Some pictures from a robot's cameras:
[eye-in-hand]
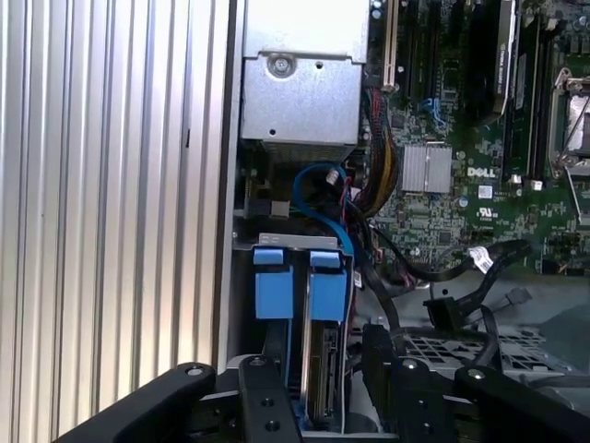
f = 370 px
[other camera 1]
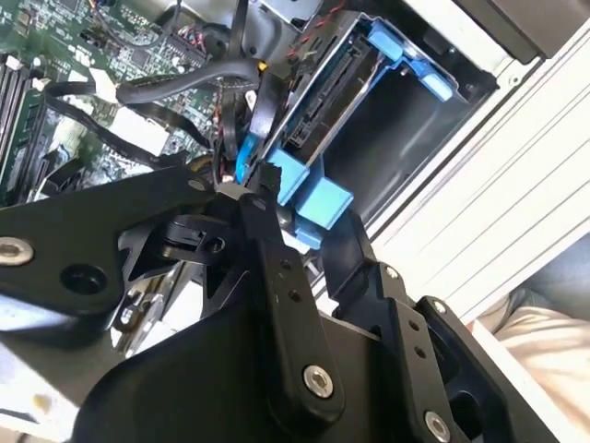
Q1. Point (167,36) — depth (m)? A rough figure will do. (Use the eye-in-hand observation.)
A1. approximately 0.35 metres

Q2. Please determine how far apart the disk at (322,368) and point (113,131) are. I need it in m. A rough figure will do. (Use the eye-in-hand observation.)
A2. approximately 0.30 metres

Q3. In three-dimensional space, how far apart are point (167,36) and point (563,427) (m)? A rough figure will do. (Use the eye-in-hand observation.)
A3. approximately 0.40 metres

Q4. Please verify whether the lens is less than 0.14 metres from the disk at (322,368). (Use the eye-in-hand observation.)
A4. no

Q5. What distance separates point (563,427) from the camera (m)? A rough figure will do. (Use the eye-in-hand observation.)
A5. approximately 0.08 metres

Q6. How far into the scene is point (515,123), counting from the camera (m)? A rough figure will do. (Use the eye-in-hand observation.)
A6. approximately 0.32 metres

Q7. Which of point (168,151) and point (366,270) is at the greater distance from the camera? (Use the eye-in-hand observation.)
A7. point (168,151)

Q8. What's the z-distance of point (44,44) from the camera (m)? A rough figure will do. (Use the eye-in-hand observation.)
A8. approximately 0.35 metres

